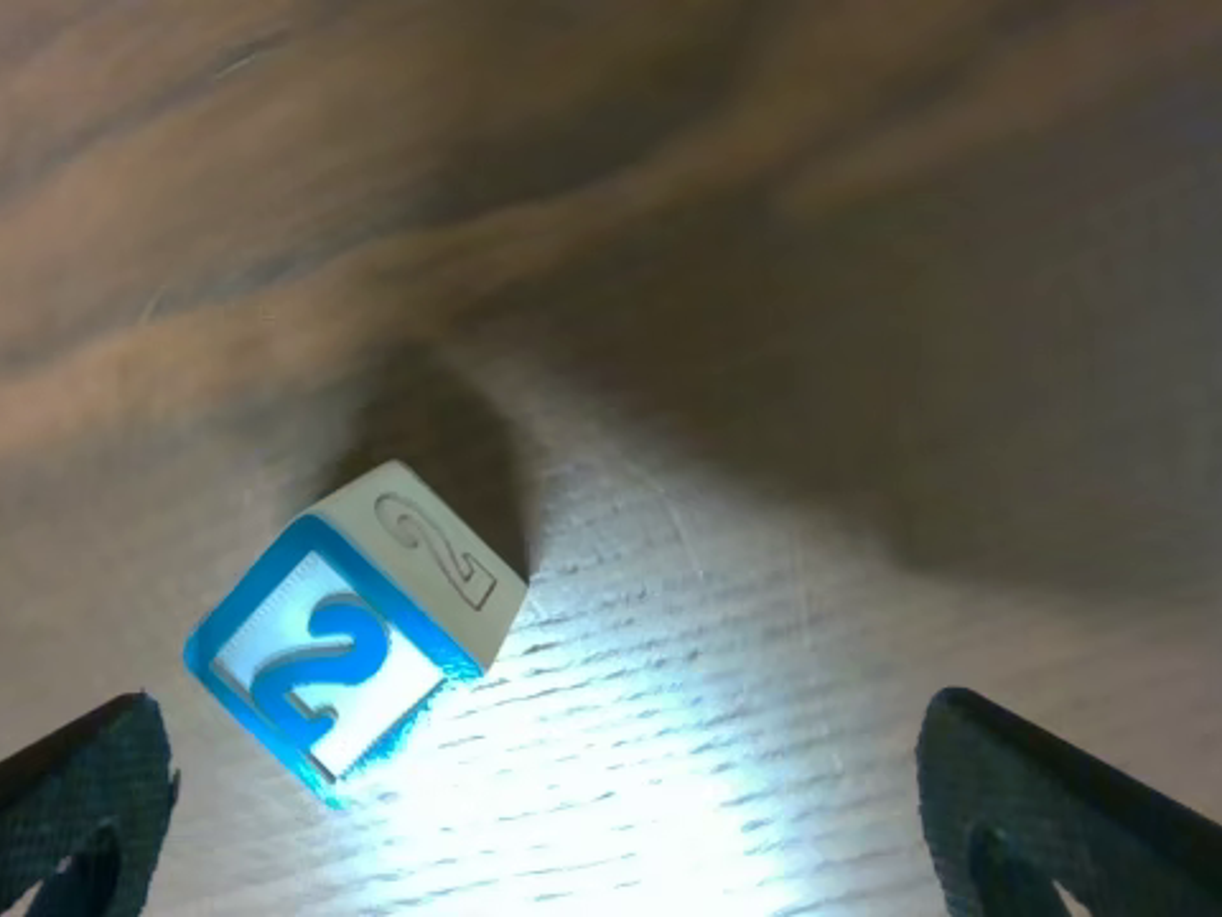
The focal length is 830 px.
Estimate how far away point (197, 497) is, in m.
0.133
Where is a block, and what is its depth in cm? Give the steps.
Pixel: (367, 615)
Edge pixels: (252, 733), (462, 522)
Span in pixels = √((462 - 252)² + (733 - 522)²) = 298 px
Actual span ≈ 3.8 cm
Distance from the camera = focal length · actual span / span in pixels = 830 · 3.8 / 298 = 10.6 cm
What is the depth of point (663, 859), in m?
0.131
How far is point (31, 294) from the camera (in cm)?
13.2
